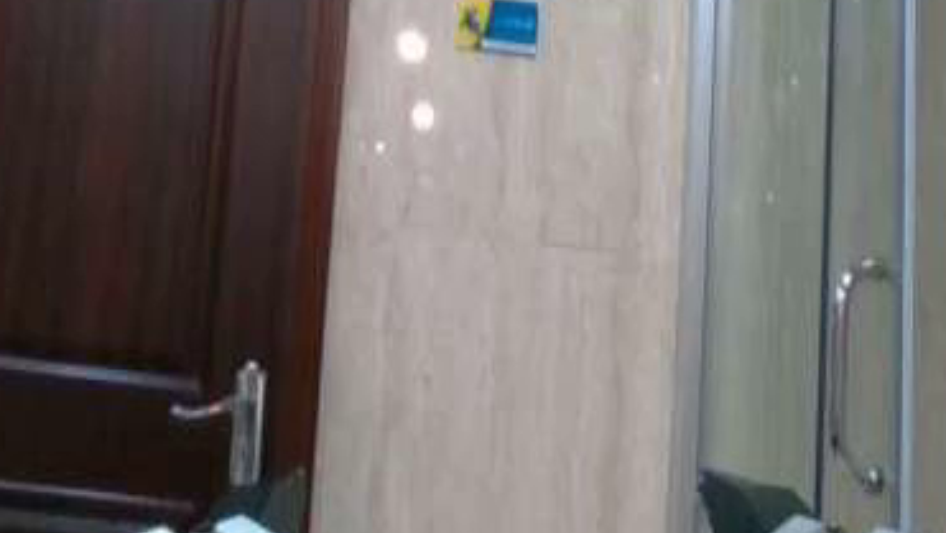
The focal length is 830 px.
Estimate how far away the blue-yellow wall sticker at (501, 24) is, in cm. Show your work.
True span: about 11.2 cm
Endpoints: (460, 20), (536, 28)
Span in the image = sqrt((536 - 460)^2 + (28 - 20)^2) = 76 px
Distance = focal length * true span / span in the image = 830 * 11.2 / 76 = 122.3 cm
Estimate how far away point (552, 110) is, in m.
1.203
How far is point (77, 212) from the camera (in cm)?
125.0
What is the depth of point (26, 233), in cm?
124.3
